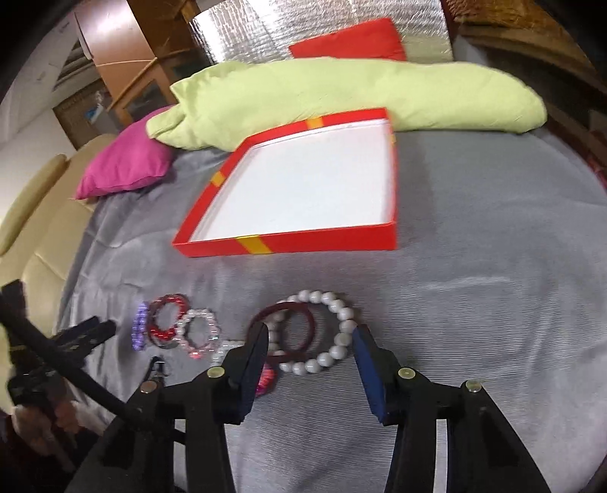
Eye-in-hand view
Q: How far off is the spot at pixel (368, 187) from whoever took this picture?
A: 0.238 m
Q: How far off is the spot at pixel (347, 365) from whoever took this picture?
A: 0.149 m
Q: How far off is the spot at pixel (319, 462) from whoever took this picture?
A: 0.114 m
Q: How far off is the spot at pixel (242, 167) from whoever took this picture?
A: 0.371 m
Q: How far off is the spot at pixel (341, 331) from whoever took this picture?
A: 0.159 m
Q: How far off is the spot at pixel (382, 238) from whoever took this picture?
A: 0.181 m
